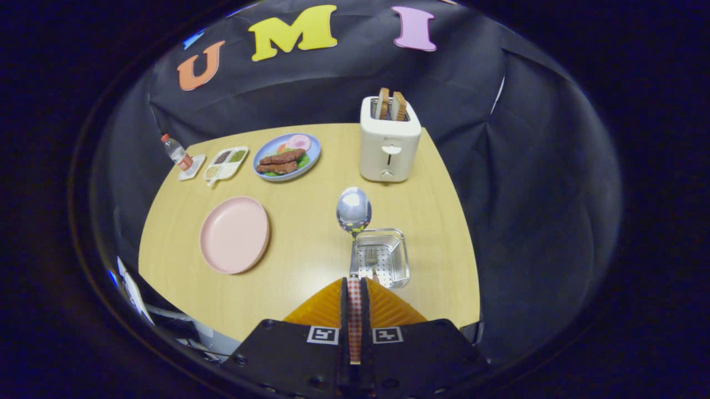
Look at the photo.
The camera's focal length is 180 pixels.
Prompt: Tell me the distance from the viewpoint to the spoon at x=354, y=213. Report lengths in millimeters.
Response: About 170mm.

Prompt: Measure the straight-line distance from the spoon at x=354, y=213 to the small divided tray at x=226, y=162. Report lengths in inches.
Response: ~23in

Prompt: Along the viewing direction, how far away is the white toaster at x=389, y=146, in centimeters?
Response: Around 33cm.

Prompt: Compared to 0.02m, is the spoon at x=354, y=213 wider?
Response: yes

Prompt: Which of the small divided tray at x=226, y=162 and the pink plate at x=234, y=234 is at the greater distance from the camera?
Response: The small divided tray, it's more distant.

